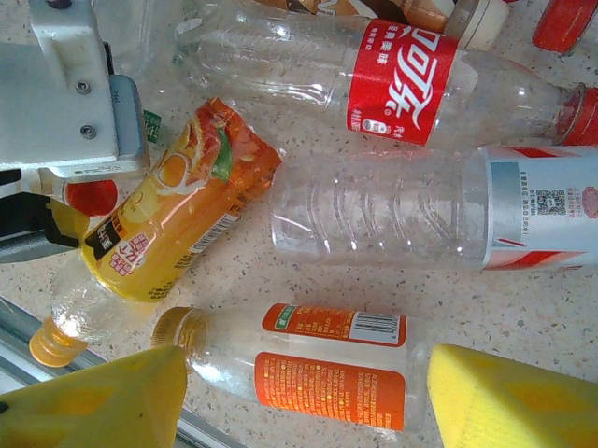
- How far would the fingers have to move in a straight line to touch the orange-label bottle @ (328, 369)?
- 93 mm
- Is the red-label bottle @ (402, 79) sitting left or right of the fingertips?
- Right
- Looking through the wrist camera, do I go up or down to face the red-label bottle @ (402, 79) head-on?
- Up
- Depth of the red-label bottle @ (402, 79) from the viewer?
- 179 mm
